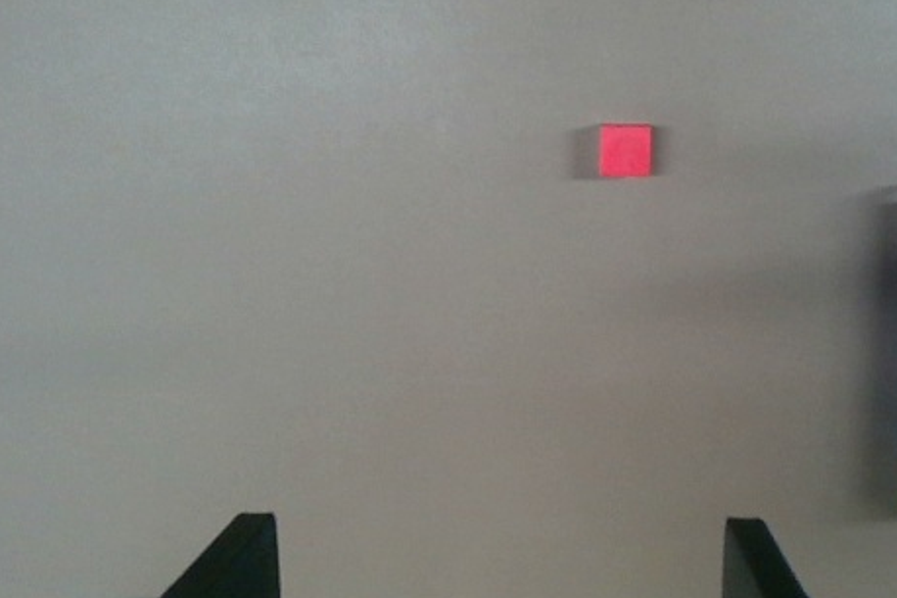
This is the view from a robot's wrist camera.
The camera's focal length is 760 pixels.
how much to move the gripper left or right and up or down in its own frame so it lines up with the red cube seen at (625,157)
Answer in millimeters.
64 mm right; 115 mm up

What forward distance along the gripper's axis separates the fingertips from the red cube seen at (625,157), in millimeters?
394 mm

